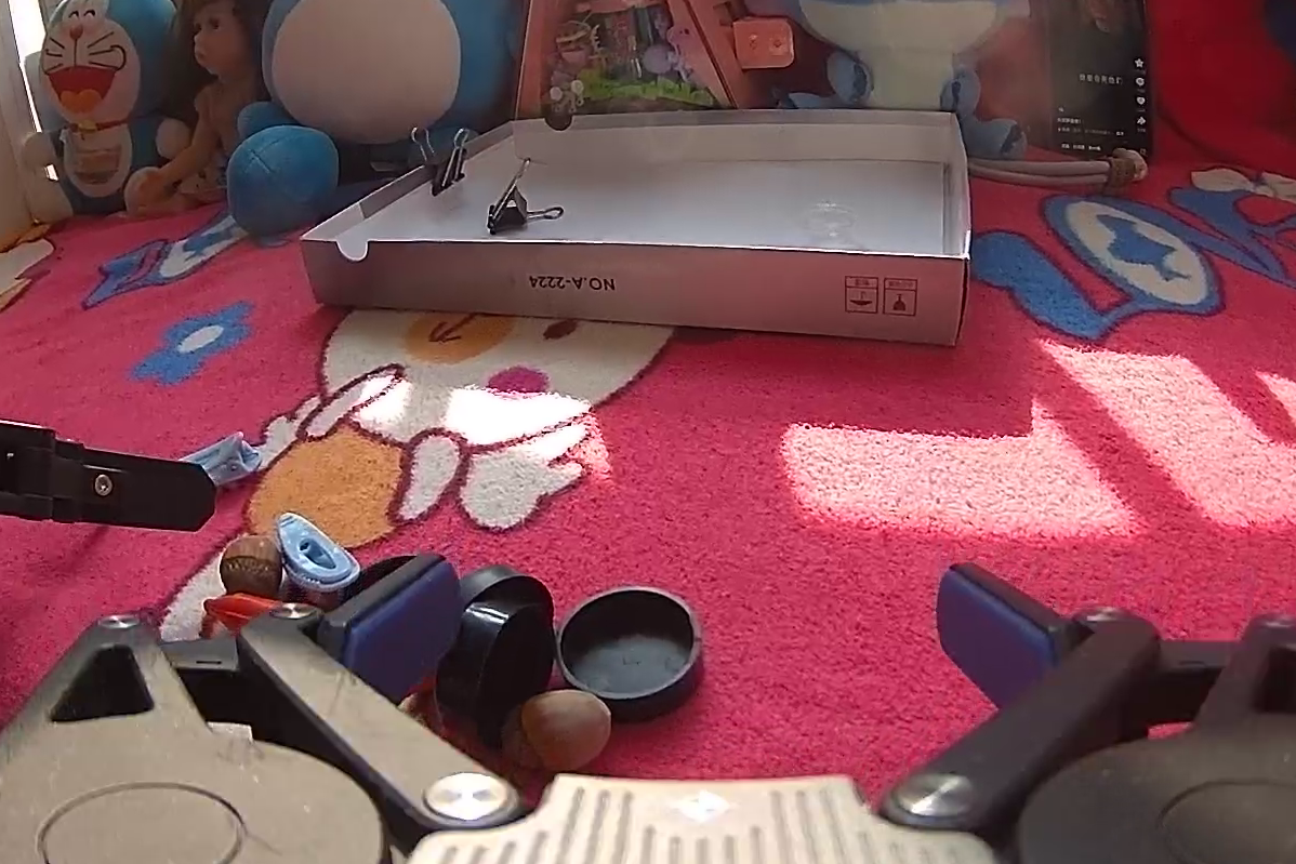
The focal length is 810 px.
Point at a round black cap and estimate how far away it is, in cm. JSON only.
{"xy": [627, 646], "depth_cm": 17.9}
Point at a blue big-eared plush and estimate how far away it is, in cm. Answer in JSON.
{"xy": [393, 26], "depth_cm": 48.7}
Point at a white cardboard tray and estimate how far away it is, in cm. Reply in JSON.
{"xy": [748, 221], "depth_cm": 40.5}
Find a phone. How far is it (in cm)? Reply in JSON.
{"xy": [1096, 7], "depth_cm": 46.4}
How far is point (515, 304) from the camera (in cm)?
32.8
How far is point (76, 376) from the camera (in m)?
0.330
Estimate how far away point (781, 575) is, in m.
0.202
